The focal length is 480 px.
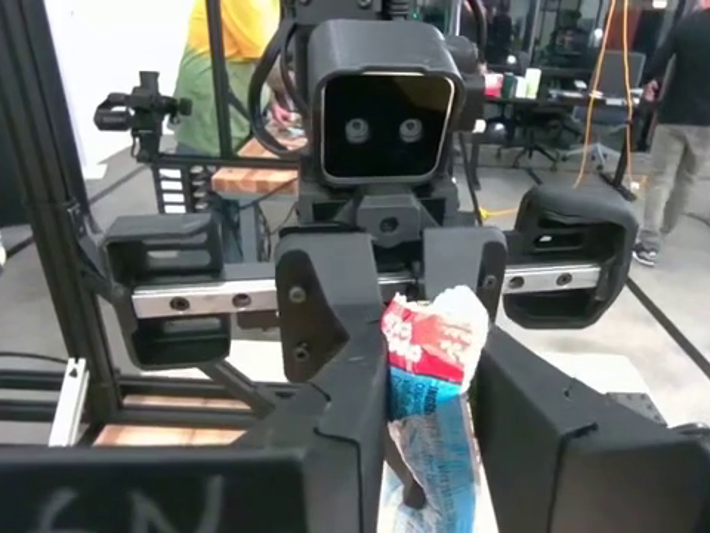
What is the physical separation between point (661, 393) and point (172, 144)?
2149mm

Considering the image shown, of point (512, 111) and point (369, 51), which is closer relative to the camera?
point (369, 51)

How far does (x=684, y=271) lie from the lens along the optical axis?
2.821 metres

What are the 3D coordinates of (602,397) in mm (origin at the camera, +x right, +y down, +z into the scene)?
(36, 19, 68)

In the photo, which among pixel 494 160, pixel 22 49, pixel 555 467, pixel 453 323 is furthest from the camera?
pixel 494 160

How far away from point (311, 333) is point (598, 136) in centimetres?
494.6

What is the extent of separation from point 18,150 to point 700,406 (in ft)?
7.342

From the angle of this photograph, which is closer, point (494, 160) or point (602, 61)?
point (602, 61)

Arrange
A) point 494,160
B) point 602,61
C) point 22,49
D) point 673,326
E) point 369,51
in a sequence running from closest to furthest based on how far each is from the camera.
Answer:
point 369,51
point 22,49
point 673,326
point 602,61
point 494,160

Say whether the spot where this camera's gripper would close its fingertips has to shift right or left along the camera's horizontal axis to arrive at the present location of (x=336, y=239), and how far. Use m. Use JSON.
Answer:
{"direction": "left", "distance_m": 0.024}

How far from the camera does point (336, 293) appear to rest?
0.140 meters

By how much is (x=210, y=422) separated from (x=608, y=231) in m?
0.583

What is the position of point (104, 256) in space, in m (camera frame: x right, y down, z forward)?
(-0.075, -0.003, 0.150)

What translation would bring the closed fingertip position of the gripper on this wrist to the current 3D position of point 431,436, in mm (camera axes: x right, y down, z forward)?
(-4, 15, -14)

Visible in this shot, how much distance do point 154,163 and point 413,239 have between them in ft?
5.477

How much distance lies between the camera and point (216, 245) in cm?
16.6

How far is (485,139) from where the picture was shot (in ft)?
13.692

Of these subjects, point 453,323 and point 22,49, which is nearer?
point 453,323

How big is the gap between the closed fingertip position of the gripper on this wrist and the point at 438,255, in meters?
0.047

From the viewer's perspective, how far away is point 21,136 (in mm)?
480

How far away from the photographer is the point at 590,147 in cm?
442.7

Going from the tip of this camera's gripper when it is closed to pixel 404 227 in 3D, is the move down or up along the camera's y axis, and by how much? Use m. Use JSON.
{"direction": "up", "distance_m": 0.032}

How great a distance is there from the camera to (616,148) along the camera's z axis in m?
4.371

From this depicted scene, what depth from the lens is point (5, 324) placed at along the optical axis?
92.44 inches

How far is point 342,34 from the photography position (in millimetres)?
151

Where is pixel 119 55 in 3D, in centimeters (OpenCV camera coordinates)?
(-160.8, -144.5, 340.1)

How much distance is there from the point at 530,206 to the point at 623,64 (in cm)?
453.5
